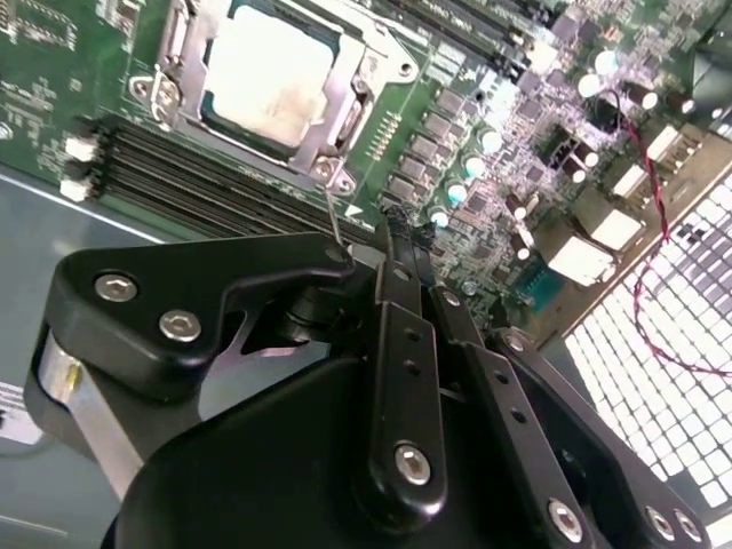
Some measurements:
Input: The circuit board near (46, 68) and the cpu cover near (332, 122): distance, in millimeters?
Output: about 119 millimeters
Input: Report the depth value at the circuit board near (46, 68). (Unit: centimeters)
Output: about 18.3 centimeters
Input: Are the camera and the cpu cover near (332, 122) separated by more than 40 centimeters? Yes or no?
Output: no
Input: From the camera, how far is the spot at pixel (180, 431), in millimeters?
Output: about 67 millimeters
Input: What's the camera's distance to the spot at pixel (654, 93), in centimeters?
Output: about 18.0 centimeters
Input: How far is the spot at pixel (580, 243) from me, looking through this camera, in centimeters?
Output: about 18.7 centimeters
